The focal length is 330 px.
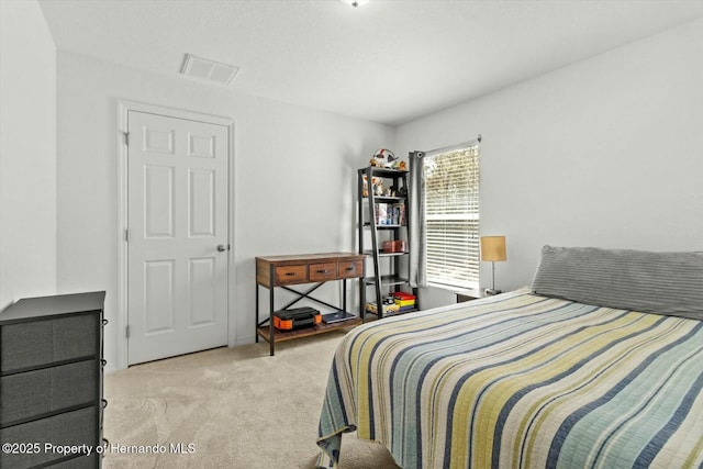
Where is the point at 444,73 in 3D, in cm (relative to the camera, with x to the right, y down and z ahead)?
(80, -139, 288)

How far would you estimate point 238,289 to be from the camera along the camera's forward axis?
3.29 meters

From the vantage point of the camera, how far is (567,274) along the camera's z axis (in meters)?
2.28

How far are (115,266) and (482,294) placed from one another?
323cm

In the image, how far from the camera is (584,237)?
2.65 metres

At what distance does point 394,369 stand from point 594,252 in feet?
6.07

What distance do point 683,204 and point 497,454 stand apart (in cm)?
232

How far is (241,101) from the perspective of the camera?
129 inches

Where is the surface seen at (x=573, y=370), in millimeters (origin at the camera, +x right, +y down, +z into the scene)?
(763, 467, 1145)

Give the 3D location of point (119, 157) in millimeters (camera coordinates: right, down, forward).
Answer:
(-1878, -621, 2697)

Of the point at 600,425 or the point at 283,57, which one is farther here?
the point at 283,57

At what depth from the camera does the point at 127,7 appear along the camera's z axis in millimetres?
2012

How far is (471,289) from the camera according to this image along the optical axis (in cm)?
355

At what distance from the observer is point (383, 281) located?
4.06m

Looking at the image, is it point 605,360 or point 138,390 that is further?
point 138,390

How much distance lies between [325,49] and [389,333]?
211 cm

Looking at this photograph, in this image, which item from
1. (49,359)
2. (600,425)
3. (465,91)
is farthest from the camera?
(465,91)

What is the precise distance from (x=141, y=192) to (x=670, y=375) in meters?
3.40

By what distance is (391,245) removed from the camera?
4043 mm

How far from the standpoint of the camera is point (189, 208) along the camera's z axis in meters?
3.03

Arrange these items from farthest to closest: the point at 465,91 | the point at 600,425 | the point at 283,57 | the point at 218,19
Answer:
1. the point at 465,91
2. the point at 283,57
3. the point at 218,19
4. the point at 600,425

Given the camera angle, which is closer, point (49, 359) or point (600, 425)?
point (600, 425)

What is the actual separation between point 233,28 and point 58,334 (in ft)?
6.64
